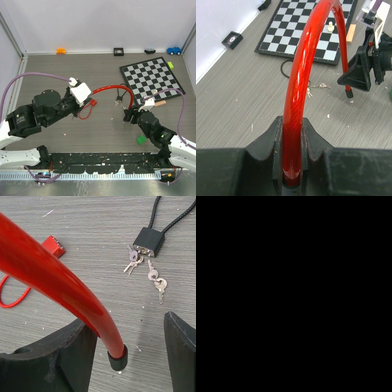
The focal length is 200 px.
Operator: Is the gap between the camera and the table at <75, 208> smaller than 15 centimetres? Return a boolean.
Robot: False
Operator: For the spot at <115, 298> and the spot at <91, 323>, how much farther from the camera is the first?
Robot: 17.7 centimetres
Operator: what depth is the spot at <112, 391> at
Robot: 23.7 centimetres
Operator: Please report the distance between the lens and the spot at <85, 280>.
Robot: 30.7 centimetres
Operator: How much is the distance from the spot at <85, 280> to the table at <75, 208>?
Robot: 14.7 centimetres
